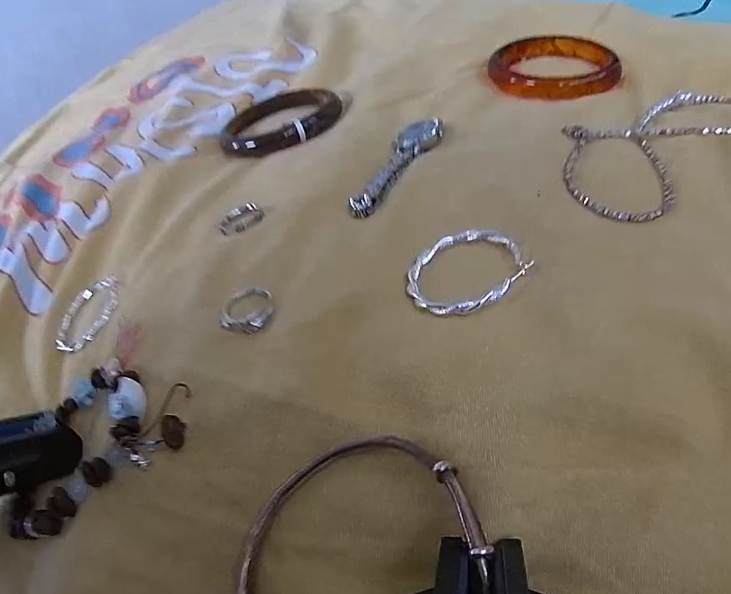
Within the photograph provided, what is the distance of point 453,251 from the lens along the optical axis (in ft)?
0.590

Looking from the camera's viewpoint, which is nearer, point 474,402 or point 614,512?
point 614,512

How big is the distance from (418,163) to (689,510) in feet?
0.590

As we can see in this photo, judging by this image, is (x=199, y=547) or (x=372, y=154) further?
(x=372, y=154)

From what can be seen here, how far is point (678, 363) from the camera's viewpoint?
12.6 cm

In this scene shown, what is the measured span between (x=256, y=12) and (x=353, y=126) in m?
0.404

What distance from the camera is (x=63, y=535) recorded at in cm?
14.0

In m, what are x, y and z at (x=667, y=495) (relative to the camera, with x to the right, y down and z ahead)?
(0.072, 0.046, 0.102)

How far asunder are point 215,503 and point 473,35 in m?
0.329

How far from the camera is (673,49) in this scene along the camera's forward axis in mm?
267

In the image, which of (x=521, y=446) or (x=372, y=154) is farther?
(x=372, y=154)

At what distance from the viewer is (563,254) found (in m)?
0.166

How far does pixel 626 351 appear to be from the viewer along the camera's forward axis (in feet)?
0.438

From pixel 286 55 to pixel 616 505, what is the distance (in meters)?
0.392

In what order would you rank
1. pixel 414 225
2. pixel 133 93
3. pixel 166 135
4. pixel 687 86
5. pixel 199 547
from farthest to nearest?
pixel 133 93 → pixel 166 135 → pixel 687 86 → pixel 414 225 → pixel 199 547

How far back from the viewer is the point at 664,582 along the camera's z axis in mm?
88

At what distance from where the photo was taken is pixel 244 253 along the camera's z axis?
210 millimetres

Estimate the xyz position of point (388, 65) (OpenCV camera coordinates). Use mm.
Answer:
(8, -156, 321)

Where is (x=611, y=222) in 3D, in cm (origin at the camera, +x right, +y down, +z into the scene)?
(8.7, -3.0, 17.2)

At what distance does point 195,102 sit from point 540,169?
0.897 feet

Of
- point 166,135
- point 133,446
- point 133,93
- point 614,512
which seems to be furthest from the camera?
point 133,93

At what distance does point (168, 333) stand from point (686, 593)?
0.187 metres

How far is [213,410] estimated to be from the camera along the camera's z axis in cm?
15.7
